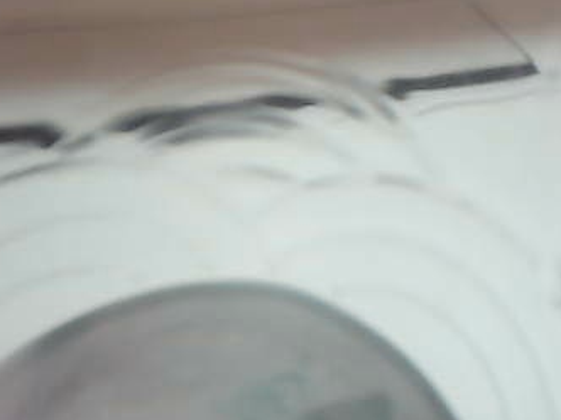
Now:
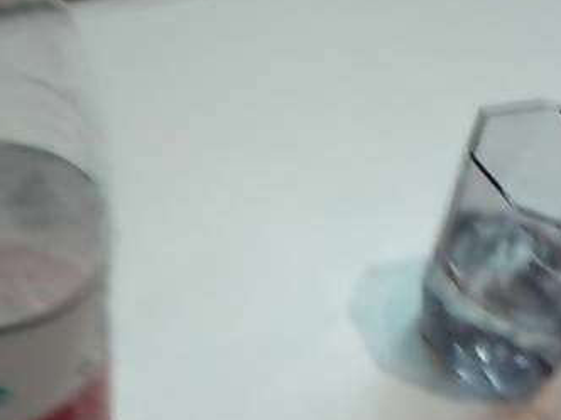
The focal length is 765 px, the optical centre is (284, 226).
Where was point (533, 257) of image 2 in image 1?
out of view
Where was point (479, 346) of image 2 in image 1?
out of view
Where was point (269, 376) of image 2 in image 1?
out of view
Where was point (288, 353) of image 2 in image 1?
out of view
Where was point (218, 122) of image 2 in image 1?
[466, 326]
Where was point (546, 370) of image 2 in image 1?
out of view
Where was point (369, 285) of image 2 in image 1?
out of view
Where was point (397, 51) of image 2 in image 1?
out of view
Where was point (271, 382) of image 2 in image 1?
out of view
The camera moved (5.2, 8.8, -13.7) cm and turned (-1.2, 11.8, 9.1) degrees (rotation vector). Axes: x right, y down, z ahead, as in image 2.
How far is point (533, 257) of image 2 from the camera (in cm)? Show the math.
Match in image 1: out of view, so can't triangulate
Depth ≈ 27.2 cm
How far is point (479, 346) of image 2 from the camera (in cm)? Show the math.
Match in image 1: out of view, so can't triangulate
Depth ≈ 31.9 cm
